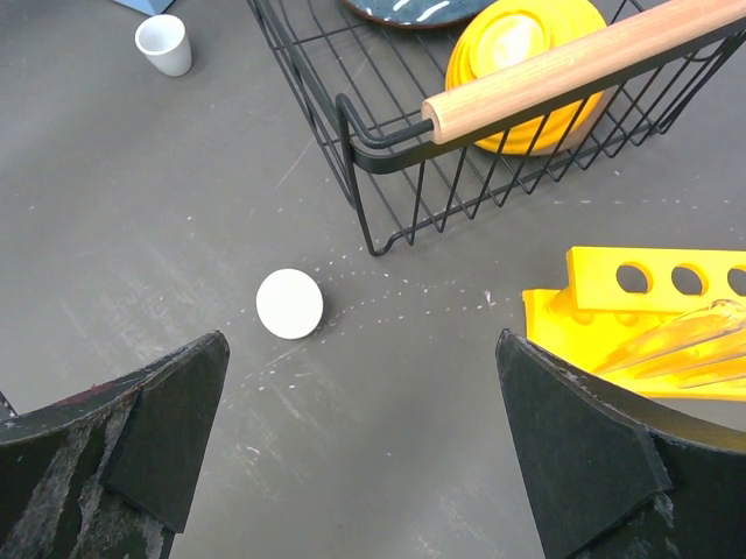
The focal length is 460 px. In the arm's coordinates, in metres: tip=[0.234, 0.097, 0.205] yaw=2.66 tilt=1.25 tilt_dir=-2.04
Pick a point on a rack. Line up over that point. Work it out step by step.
Rack: at (394, 136)
Spot straight below the gripper: (367, 411)
Error right in the picture ≈ 0.012 m
Error up in the picture ≈ 0.084 m
Picture right, in the arm's axes = (cos(yaw), sin(yaw)) = (cos(2.66), sin(2.66)) = (-0.886, 0.463)
Picture up, in the arm's axes = (-sin(yaw), cos(yaw)) = (-0.463, -0.886)
Move = error right × picture right + error up × picture up = 0.012 × (-0.886, 0.463) + 0.084 × (-0.463, -0.886) = (-0.050, -0.069) m
New position = tip + move = (0.234, 0.097) + (-0.050, -0.069) = (0.184, 0.028) m
Length of the move = √((-0.050)² + (-0.069)²) = 0.085 m
Lined up already (within 0.02 m)? 0.085 ≥ 0.02, so no
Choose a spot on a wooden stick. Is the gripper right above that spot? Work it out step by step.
Wooden stick: at (487, 99)
Spot straight below the gripper: (367, 411)
Error right in the picture ≈ 0.048 m
Error up in the picture ≈ 0.097 m
Picture right, in the arm's axes = (cos(yaw), sin(yaw)) = (cos(2.66), sin(2.66)) = (-0.886, 0.463)
Picture up, in the arm's axes = (-sin(yaw), cos(yaw)) = (-0.463, -0.886)
Move = error right × picture right + error up × picture up = 0.048 × (-0.886, 0.463) + 0.097 × (-0.463, -0.886) = (-0.087, -0.064) m
New position = tip + move = (0.234, 0.097) + (-0.087, -0.064) = (0.147, 0.033) m
Length of the move = √((-0.087)² + (-0.064)²) = 0.108 m
Lined up (within 0.02 m)? 0.108 ≥ 0.02, so no
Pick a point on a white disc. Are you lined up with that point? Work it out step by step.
White disc: at (288, 297)
Spot straight below the gripper: (367, 411)
Error right in the picture ≈ -0.060 m
Error up in the picture ≈ 0.080 m
Picture right, in the arm's axes = (cos(yaw), sin(yaw)) = (cos(2.66), sin(2.66)) = (-0.886, 0.463)
Picture up, in the arm's axes = (-sin(yaw), cos(yaw)) = (-0.463, -0.886)
Move = error right × picture right + error up × picture up = -0.060 × (-0.886, 0.463) + 0.080 × (-0.463, -0.886) = (0.016, -0.099) m
New position = tip + move = (0.234, 0.097) + (0.016, -0.099) = (0.250, -0.002) m
Length of the move = √(0.016² + (-0.099)²) = 0.100 m
Lined up (within 0.02 m)? 0.100 ≥ 0.02, so no
